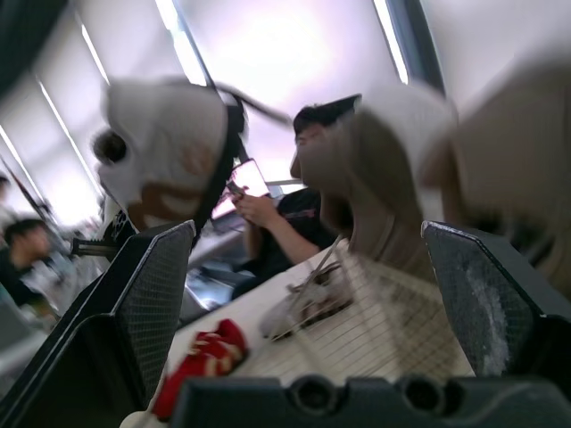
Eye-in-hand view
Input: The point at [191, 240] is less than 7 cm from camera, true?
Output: No.
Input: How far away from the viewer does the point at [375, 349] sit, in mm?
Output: Maybe 465 mm.
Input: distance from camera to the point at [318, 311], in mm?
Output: Depth: 559 mm.
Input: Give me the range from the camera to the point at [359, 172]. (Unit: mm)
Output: Roughly 225 mm.
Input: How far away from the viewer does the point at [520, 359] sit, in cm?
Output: The depth is 6.4 cm.
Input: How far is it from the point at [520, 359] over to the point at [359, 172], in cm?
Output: Around 16.9 cm, point to point.
